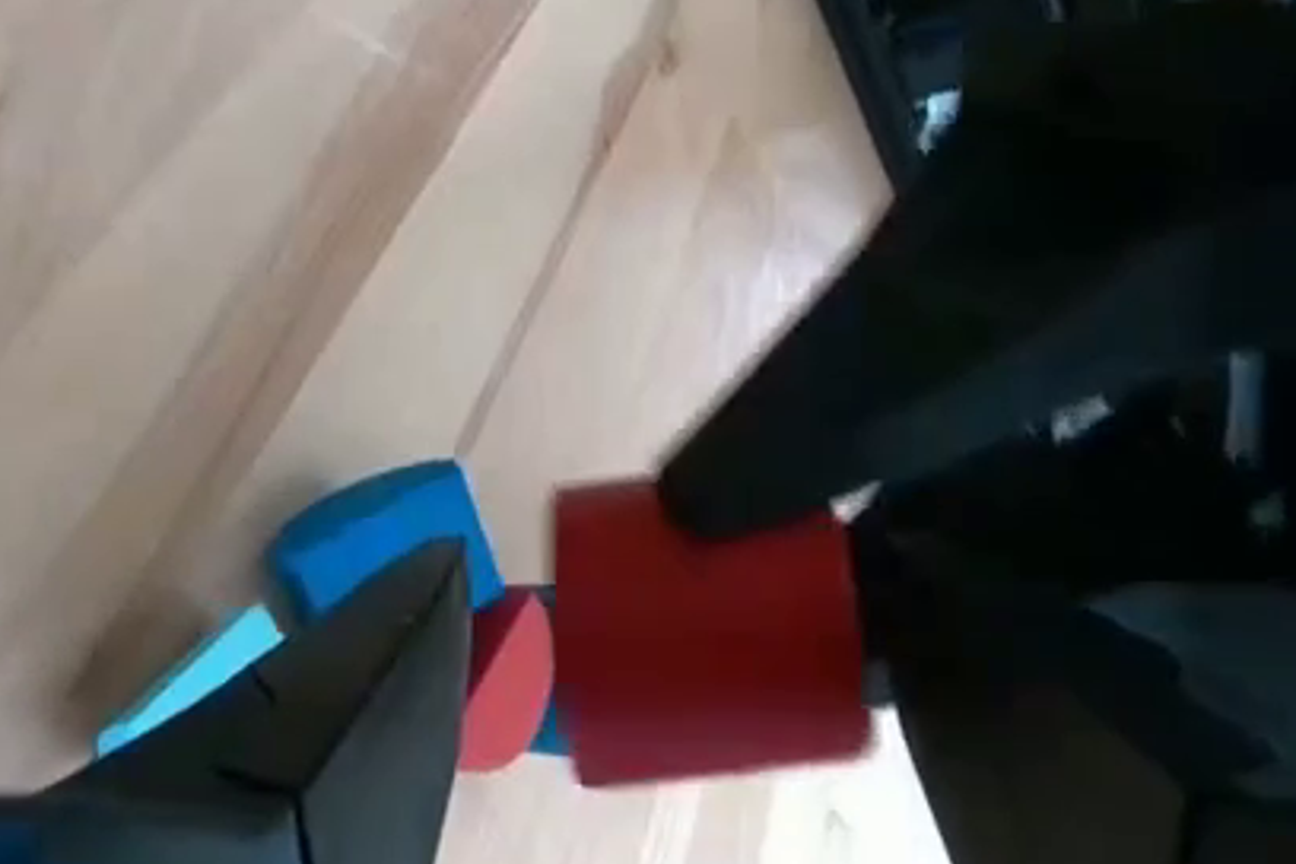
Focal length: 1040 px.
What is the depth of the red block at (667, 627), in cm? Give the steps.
Real size ≈ 2.9 cm
Edge pixels: (554, 639), (855, 609)
Size in pixels = √((855 − 554)² + (639 − 609)²) = 302 px
Distance = focal length × real size ÷ size in pixels = 1040 × 2.9 ÷ 302 = 10.0 cm
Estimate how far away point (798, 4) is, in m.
0.459
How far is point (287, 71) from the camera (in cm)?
20.7
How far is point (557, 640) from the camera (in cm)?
10.1
